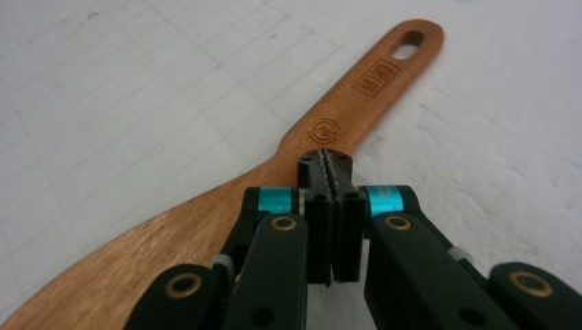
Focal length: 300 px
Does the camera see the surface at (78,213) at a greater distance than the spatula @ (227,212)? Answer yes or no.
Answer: yes
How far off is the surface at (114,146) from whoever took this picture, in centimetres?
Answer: The depth is 13.8 cm.
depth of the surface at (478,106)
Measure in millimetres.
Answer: 120 mm from the camera.
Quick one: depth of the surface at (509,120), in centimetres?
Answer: Somewhere near 11.5 cm.
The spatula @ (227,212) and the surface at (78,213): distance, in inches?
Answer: 2.9 in or so.
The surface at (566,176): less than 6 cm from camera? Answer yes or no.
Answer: no
